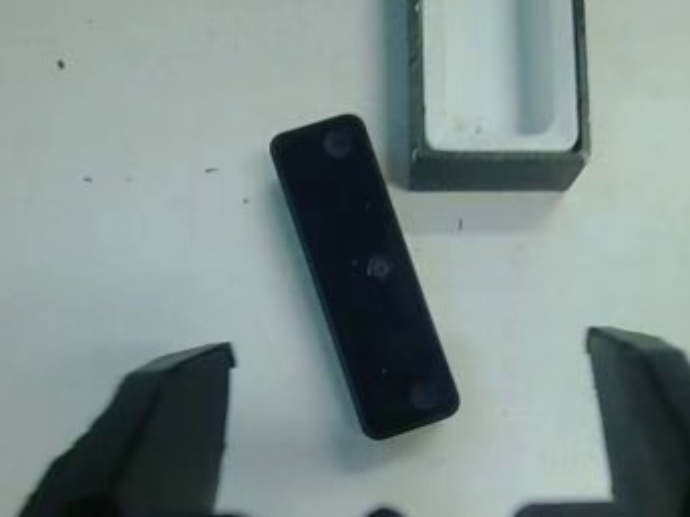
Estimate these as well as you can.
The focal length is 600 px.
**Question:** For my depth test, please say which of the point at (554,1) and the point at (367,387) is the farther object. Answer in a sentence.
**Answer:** The point at (554,1) is further away.

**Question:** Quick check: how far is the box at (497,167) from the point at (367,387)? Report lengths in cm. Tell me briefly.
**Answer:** 7.4cm or so.

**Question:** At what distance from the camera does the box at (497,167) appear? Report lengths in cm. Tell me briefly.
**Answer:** Estimated at 17.7cm.

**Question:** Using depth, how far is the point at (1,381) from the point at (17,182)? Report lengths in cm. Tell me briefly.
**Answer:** 6.1cm or so.

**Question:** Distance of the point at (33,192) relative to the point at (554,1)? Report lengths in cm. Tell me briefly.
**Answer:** 16.6cm or so.

